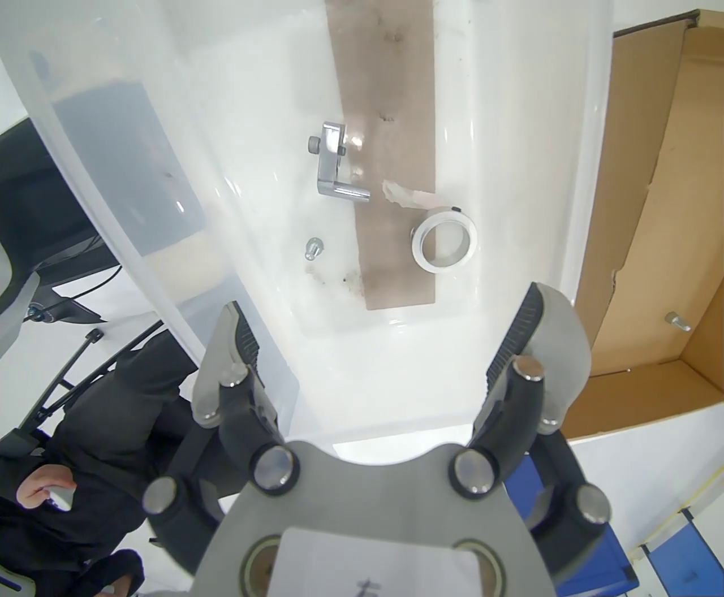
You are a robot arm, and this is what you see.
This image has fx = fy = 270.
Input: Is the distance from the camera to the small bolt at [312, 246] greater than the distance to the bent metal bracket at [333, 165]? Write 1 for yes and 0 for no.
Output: 1
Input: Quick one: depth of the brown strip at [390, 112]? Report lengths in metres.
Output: Approximately 0.166 m.
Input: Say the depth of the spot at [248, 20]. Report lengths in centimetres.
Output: Close to 13.8 cm.
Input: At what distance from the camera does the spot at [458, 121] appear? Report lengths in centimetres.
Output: It's about 17.2 cm away.
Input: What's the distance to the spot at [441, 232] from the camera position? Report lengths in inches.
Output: Around 8.0 in.
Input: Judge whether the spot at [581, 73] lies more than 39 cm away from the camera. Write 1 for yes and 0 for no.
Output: 0
